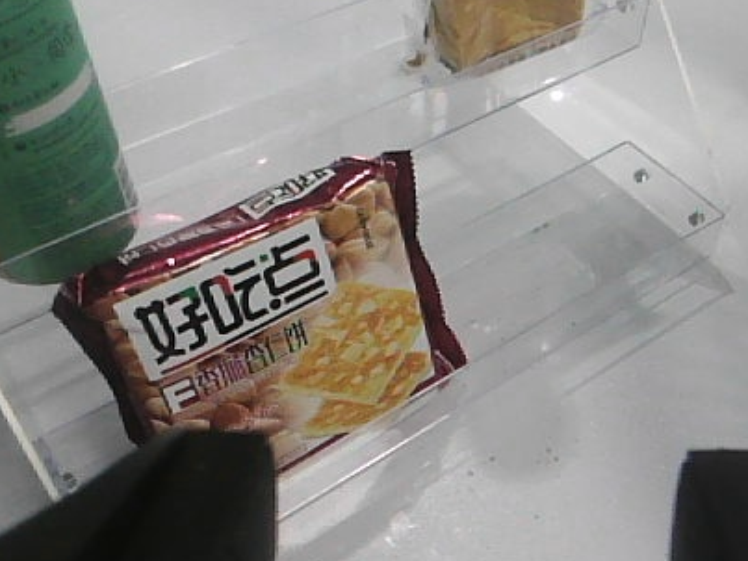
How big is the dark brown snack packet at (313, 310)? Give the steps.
Physical size ≈ 13.5 cm
Edges: (117, 398), (425, 261)
Size in the image = √((425 - 117)² + (398 - 261)²) = 337 px
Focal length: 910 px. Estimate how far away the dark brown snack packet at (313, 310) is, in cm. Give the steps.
Distance = focal length · physical size / size in the image = 910 · 13.5 / 337 = 36.5 cm
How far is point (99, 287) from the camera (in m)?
0.324
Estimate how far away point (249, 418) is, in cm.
36.7
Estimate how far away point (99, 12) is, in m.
0.663
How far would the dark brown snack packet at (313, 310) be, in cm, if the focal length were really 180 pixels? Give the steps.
Distance = focal length · physical size / size in the image = 180 · 13.5 / 337 = 7.2 cm
